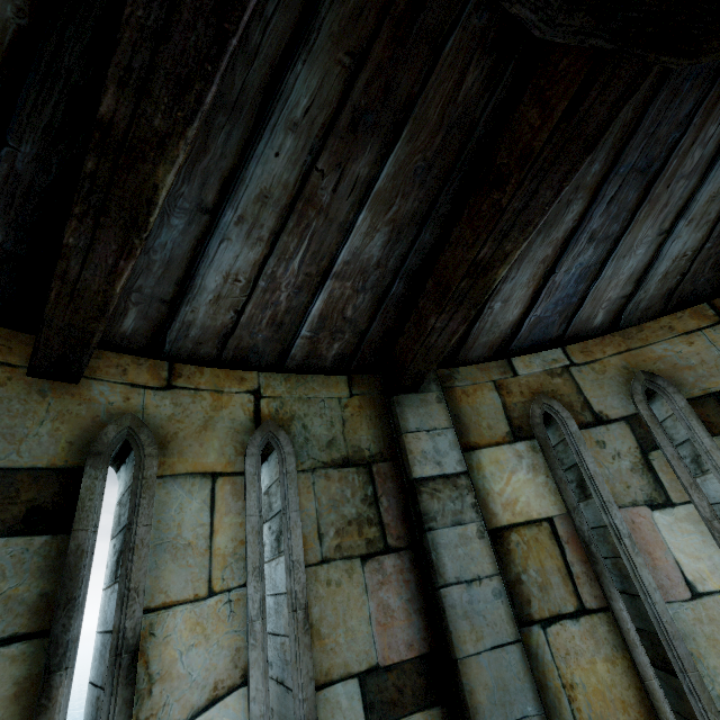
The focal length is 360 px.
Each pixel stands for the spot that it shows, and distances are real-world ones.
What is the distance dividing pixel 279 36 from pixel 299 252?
36.2 inches

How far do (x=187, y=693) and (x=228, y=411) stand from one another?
157cm

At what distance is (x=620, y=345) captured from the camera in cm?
345

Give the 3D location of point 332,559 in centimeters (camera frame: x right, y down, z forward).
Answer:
(-19, 137, 246)

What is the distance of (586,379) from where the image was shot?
3395mm

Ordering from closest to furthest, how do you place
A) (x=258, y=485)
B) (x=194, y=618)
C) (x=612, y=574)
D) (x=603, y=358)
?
(x=194, y=618) → (x=258, y=485) → (x=612, y=574) → (x=603, y=358)

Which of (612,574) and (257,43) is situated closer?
(257,43)

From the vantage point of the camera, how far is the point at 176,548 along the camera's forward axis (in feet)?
6.89

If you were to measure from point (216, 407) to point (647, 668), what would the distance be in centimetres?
342

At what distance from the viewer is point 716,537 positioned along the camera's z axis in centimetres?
264

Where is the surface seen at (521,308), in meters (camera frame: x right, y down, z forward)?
(1.28, -0.40, 2.85)

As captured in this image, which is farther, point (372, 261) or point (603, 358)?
point (603, 358)

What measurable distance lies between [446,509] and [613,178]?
92.7 inches

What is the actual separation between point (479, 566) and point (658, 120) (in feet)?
9.12

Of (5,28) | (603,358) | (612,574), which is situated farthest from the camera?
(603,358)

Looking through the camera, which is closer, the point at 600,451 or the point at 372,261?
the point at 372,261

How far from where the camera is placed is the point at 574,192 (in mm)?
1940

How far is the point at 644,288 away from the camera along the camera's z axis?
2904mm

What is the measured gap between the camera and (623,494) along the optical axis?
9.56 ft

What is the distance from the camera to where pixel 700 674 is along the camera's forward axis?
2338mm

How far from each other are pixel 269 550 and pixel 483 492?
1748 mm

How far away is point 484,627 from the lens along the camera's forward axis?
238 cm

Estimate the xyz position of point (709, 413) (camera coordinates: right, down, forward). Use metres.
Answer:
(2.90, 0.44, 2.99)
